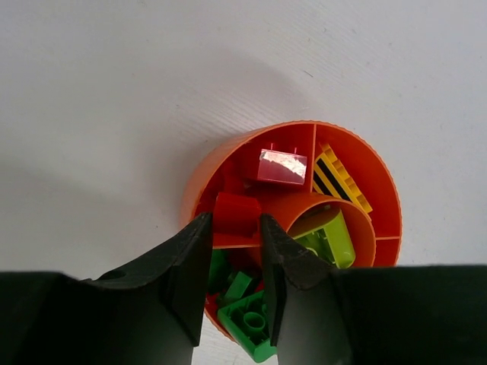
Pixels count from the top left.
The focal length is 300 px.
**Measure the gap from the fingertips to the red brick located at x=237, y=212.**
~0.4 centimeters

